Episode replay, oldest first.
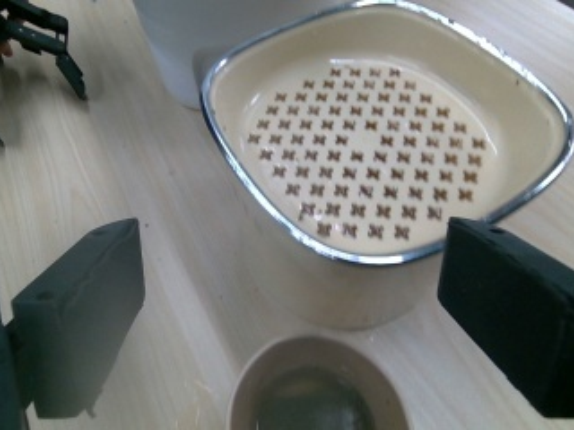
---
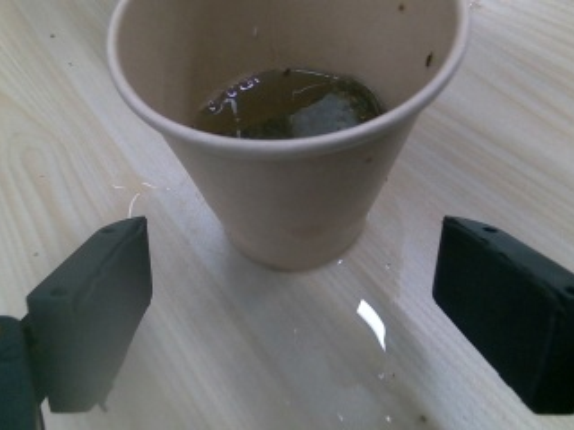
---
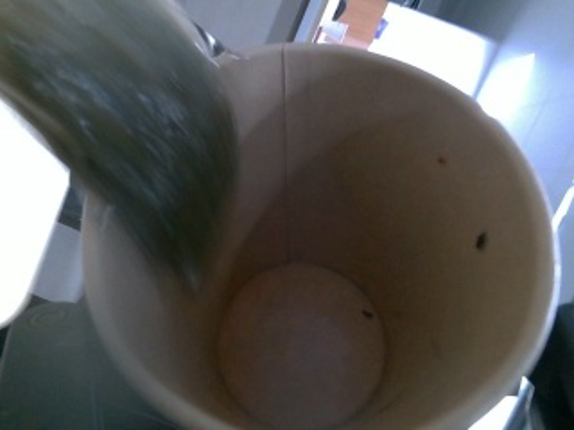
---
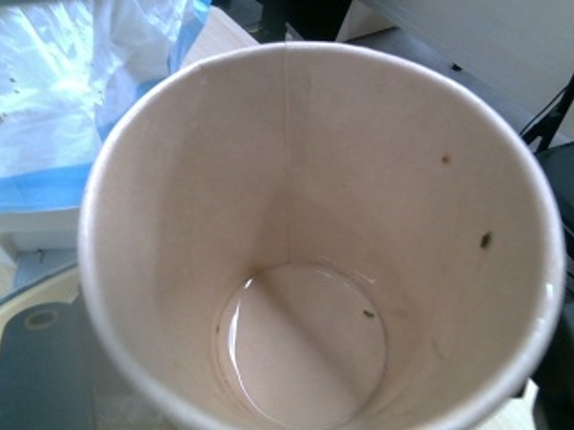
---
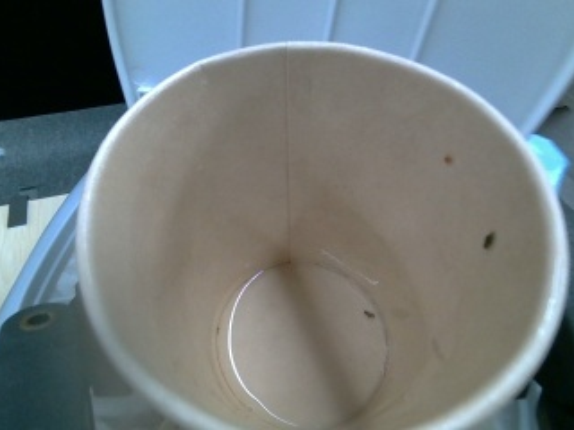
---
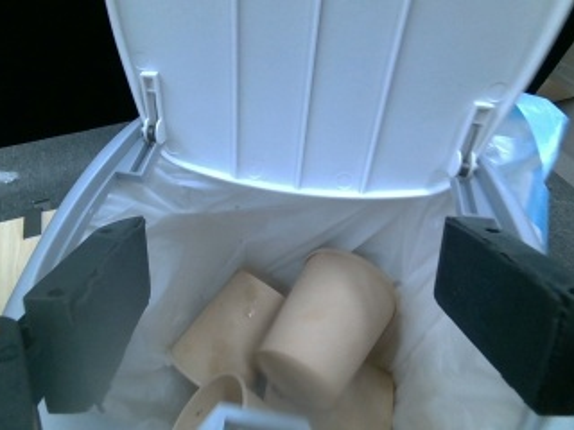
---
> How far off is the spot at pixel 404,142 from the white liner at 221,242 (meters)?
0.138 m
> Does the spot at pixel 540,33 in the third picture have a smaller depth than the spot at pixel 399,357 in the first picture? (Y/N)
N
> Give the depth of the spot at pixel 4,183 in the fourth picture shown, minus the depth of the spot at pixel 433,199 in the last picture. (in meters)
-0.037 m
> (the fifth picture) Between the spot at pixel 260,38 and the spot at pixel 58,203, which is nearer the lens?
the spot at pixel 260,38
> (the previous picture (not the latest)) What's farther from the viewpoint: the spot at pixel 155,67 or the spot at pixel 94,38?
the spot at pixel 94,38
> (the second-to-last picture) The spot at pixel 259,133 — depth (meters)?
0.115 m
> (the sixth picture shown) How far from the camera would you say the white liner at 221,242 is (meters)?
0.263 m
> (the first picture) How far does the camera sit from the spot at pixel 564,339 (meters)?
0.067 m
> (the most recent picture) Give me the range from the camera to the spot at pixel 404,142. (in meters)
0.181 m
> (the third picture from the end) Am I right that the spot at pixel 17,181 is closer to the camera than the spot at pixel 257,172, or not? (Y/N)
N
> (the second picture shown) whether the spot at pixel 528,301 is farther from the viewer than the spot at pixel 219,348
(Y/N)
N
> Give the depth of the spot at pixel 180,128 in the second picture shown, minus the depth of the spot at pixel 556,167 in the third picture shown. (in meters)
-2.663 m
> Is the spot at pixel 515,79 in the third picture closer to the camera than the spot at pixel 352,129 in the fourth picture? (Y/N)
N
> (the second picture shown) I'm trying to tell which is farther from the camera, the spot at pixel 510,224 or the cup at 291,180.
the spot at pixel 510,224
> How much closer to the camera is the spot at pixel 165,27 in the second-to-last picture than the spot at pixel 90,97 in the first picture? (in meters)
0.217 m
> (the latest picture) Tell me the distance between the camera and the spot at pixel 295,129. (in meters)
0.184 m
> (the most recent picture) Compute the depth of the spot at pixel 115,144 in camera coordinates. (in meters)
0.177 m
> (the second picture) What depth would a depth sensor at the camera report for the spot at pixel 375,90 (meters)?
0.120 m
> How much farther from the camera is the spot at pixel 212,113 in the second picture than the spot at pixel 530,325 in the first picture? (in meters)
0.051 m
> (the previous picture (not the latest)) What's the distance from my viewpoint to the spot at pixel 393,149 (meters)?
0.105 m
